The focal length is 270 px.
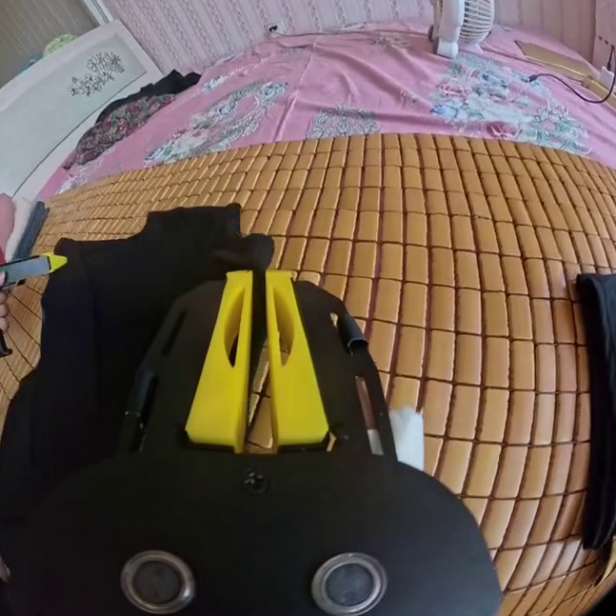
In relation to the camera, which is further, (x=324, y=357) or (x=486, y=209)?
(x=486, y=209)

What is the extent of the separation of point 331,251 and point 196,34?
75.03 inches

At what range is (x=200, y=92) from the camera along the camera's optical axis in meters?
0.764

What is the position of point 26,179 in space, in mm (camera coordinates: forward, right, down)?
(695, -1343, -582)

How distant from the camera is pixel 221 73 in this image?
0.840 m

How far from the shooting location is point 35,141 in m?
0.692

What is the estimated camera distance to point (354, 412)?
70 mm

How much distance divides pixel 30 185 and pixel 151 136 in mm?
835

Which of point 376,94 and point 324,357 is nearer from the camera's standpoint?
point 324,357

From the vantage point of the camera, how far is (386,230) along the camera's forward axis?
29.0 centimetres

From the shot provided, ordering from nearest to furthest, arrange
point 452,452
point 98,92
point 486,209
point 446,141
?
point 452,452
point 486,209
point 446,141
point 98,92

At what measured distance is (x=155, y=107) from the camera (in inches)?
31.11

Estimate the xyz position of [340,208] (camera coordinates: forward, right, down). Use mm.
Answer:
(319, 43, -121)

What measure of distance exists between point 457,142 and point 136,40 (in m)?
2.167

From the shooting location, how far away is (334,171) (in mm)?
353

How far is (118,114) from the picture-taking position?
0.755 m

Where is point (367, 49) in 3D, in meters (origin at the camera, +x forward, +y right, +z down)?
(0.592, 0.238, -0.795)

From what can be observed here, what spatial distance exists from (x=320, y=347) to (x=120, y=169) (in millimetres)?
866

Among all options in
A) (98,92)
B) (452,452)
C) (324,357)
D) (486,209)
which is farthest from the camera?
(98,92)

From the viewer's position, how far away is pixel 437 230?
27.6 cm

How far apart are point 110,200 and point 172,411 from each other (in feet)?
2.287

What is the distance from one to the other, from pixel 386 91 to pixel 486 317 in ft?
1.655

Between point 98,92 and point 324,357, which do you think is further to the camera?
point 98,92
